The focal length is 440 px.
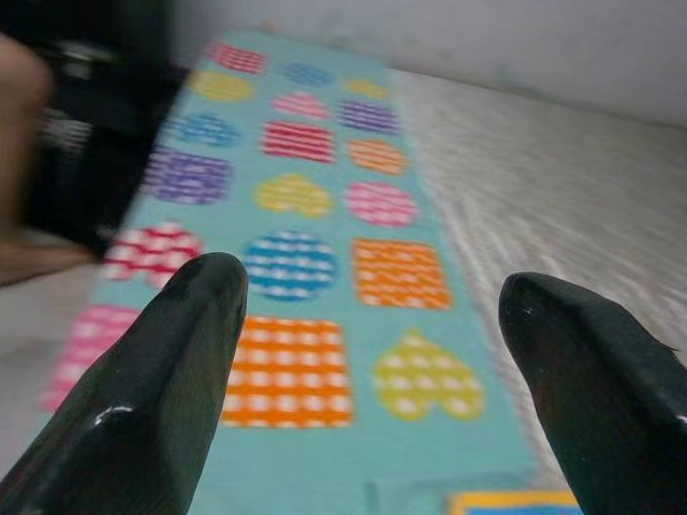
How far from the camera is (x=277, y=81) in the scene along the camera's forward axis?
99.8cm

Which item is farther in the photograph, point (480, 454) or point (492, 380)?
point (492, 380)

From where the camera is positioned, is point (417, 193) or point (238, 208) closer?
point (238, 208)

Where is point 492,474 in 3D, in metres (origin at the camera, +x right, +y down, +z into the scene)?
(0.141, 0.213, 0.426)

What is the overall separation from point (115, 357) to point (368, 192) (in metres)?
0.712

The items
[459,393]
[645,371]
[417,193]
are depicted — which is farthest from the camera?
[417,193]

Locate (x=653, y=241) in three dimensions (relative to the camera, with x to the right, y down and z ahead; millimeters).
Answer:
(597, -30, 851)

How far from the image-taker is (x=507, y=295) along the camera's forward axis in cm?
10.0

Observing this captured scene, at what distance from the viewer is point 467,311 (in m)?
0.595

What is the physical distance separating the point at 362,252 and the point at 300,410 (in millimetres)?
267

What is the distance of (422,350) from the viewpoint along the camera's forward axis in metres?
0.528

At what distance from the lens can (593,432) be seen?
6.9 cm

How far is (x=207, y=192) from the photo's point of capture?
663 mm

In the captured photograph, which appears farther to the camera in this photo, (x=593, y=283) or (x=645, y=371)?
(x=593, y=283)

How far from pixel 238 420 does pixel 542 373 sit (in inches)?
15.17

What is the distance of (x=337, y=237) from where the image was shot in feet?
2.141

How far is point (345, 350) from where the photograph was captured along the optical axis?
19.90 inches

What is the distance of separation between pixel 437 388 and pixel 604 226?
0.580m

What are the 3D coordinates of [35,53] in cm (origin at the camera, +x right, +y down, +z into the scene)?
(-62.0, -40.7, 86.4)

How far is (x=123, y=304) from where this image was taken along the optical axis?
48.5 cm

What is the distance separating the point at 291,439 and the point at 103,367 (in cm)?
38.6

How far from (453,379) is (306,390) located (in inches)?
6.79

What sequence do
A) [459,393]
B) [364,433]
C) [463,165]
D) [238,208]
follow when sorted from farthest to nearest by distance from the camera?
[463,165]
[238,208]
[459,393]
[364,433]
